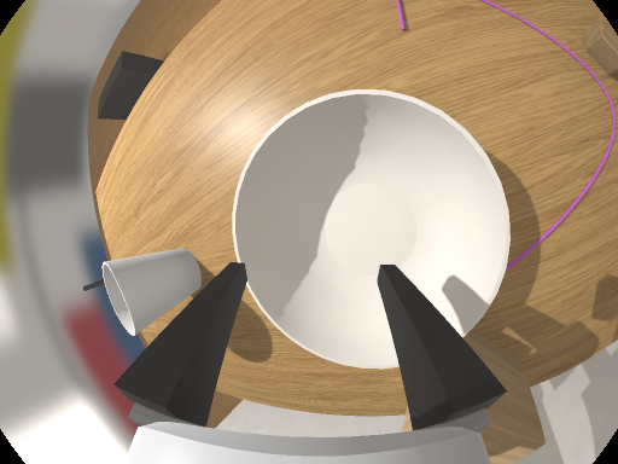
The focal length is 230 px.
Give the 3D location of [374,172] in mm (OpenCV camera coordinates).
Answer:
(46, -42, 151)

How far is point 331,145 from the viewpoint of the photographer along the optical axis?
14.5 centimetres

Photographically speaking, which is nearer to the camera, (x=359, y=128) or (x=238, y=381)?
(x=359, y=128)

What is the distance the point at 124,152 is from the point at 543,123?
1.897 ft

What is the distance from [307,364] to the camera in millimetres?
224

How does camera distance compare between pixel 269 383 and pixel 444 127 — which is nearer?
pixel 444 127

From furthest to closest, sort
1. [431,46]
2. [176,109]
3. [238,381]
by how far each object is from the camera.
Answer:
[238,381] > [176,109] > [431,46]

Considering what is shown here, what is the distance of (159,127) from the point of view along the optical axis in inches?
9.97

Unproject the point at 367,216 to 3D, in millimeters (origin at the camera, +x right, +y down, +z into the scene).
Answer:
(43, -11, 162)

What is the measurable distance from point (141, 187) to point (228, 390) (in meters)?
0.382

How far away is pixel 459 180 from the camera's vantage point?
110mm

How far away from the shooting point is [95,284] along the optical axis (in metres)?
1.491

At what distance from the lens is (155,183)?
0.912 ft

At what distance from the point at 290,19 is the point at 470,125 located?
0.184 meters

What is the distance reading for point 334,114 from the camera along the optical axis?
4.78 inches

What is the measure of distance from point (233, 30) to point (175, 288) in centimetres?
30.1

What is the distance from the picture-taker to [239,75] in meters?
0.184
